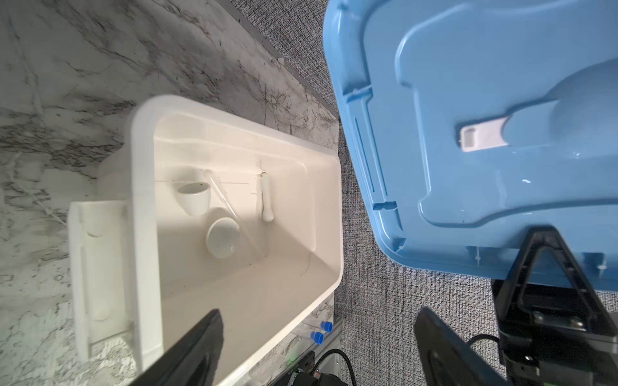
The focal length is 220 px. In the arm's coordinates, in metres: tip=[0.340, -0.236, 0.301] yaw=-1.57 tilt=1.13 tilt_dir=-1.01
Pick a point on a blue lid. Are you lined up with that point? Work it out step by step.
Blue lid: pixel (443, 70)
Spot straight below the gripper: (162, 278)
Gap right in the image ≈ 0.088 m
Gap up in the image ≈ 0.137 m
Image right, in the arm's axes = (cos(yaw), sin(yaw)) = (cos(-1.57), sin(-1.57)) = (0.001, -1.000)
Image up, in the arm's axes = (-sin(yaw), cos(yaw)) = (1.000, 0.001)
Move = gap right · image right + gap up · image up = 0.088 · (0.001, -1.000) + 0.137 · (1.000, 0.001) = (0.137, -0.088) m
New position = tip + move = (0.340, -0.236) + (0.137, -0.088) = (0.477, -0.324) m
Distance to move = √(0.137² + (-0.088)²) = 0.163 m
Lined up (within 0.02 m)? 0.163 ≥ 0.02, so no
